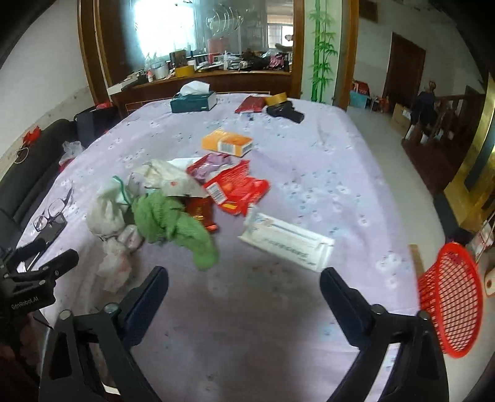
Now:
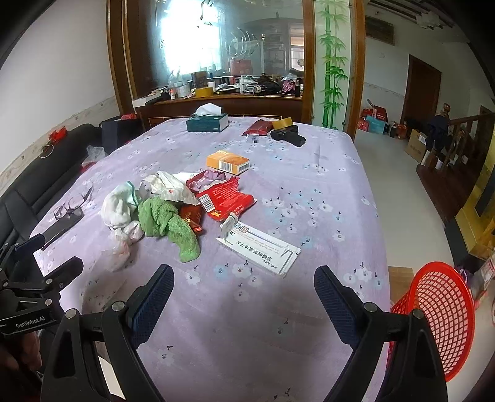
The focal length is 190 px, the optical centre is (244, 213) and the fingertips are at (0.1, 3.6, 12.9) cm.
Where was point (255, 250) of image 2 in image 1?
[286, 246]
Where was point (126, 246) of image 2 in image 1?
[126, 260]
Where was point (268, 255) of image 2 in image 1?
[301, 251]
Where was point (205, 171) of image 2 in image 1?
[208, 156]
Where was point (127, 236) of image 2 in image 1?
[124, 247]
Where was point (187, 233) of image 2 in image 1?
[202, 235]
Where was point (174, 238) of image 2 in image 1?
[184, 242]
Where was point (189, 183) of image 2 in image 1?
[190, 171]
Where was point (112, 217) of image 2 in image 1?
[103, 224]
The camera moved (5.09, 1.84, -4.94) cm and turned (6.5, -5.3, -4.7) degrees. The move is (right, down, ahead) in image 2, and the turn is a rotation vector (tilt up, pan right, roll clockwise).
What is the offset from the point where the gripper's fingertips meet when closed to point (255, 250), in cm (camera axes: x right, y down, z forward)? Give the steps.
Same point in image 1: (286, 246)
Lens distortion: small
Corrected for the turn = (286, 246) rotated by (-6.5, 5.3, 4.7) degrees = (302, 274)
Shift in x = 302 - 255 = 47 px
Pixels from centre = 302 - 244 = 58 px
Depth = (focal length · move right - pixels from centre · move ahead) / shift = (190 · 5.09 - 58 · (-4.94)) / 47 = (967.1 - (-286.52)) / 47 = 1253.62 / 47 = 26.7 cm
Right of the camera = (x - centre x) · depth / focal length = (255 - 244) · 26.7 / 190 = 1.5 cm
Down from the camera = (y - centre y) · depth / focal length = (250 - 213) · 26.7 / 190 = 5.2 cm
From the fingertips = (right, down, depth) - fingertips = (1.5, 5.2, 26.7) - (0.1, 3.6, 12.9) = (1.4, 1.6, 13.8) cm
Between the fingers? no
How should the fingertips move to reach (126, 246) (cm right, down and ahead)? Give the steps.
Same point in image 1: (126, 260)
Lens distortion: large, but it mostly cancels out here
Corrected for the turn = (126, 260) rotated by (-6.5, 5.3, 4.7) degrees = (142, 271)
Shift in y = 271 - 246 = 25 px
Pixels from centre = 271 - 213 = 58 px
Depth = (focal length · move down - pixels from centre · move ahead) / shift = (190 · 1.84 - 58 · (-4.94)) / 25 = (349.6 - (-286.52)) / 25 = 636.12 / 25 = 25.4 cm
Right of the camera ≈ -18.3 cm
Down from the camera ≈ 5.1 cm
From the fingertips = (right, down, depth) - fingertips = (-18.3, 5.1, 25.4) - (0.1, 3.6, 12.9) = (-18.4, 1.5, 12.5) cm
Between the fingers? no
